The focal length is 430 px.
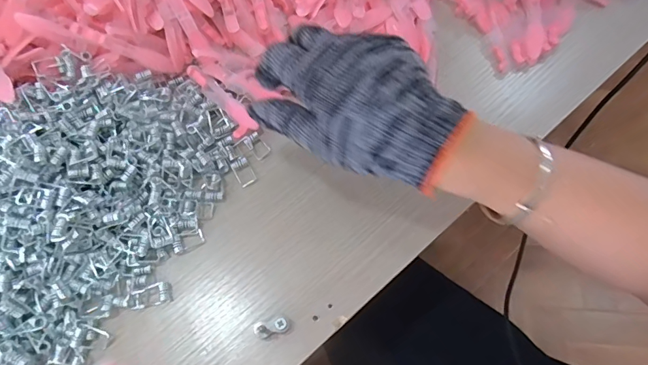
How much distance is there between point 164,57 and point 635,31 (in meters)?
0.422

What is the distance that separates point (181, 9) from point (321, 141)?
17.7 centimetres

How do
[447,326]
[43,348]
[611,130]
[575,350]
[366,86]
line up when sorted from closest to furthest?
[366,86] → [43,348] → [447,326] → [575,350] → [611,130]

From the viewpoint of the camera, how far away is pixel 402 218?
12.79 inches

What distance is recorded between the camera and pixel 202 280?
1.022 feet

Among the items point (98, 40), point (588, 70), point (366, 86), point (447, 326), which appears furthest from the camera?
point (447, 326)

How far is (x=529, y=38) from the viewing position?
37.2cm

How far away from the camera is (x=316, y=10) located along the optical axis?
14.39 inches

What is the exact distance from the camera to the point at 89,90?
0.334m

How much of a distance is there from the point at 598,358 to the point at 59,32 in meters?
1.176

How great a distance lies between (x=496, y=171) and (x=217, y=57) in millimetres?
237

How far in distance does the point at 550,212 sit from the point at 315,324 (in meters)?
0.173

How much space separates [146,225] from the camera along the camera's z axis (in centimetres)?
31.1

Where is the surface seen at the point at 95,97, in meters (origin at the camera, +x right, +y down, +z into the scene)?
(-0.179, -0.066, 0.333)

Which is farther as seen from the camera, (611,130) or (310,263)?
(611,130)

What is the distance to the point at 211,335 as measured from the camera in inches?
11.70

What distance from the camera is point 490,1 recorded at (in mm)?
391

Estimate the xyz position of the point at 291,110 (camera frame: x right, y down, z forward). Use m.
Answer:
(-0.021, -0.047, 0.276)

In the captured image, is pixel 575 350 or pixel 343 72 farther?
pixel 575 350

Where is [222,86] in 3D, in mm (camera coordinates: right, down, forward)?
(-85, -80, 357)

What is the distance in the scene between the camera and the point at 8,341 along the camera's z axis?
10.84 inches

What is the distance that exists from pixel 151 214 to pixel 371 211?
164 mm

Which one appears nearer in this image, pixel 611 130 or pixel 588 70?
pixel 588 70
